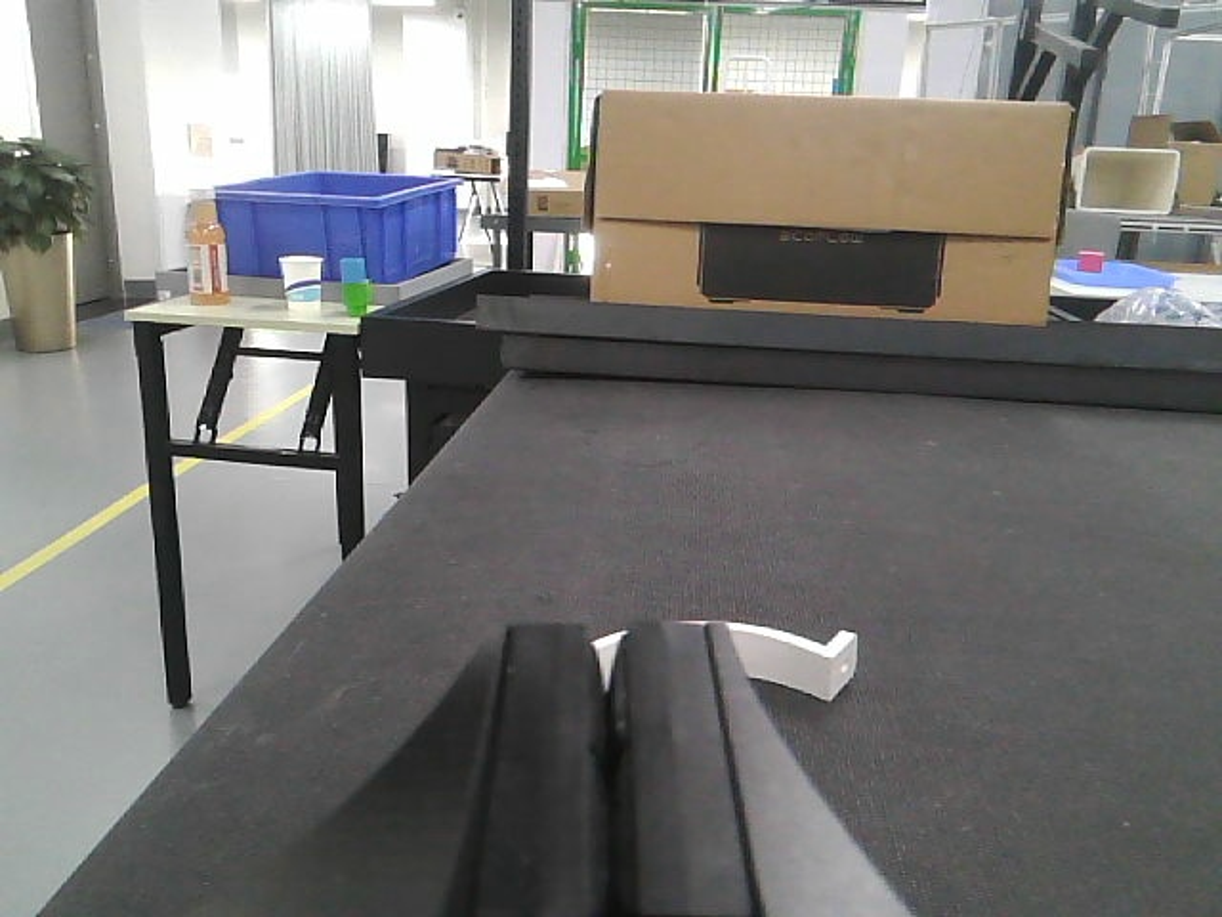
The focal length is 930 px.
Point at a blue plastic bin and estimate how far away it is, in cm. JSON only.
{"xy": [335, 218], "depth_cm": 169.9}
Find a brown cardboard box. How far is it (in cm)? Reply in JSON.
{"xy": [821, 190], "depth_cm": 99.7}
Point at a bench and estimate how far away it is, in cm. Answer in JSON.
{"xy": [957, 554], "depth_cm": 56.9}
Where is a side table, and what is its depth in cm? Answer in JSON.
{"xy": [230, 306], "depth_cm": 164.7}
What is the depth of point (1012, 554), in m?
0.571
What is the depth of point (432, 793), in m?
0.080
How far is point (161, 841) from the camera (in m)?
0.350
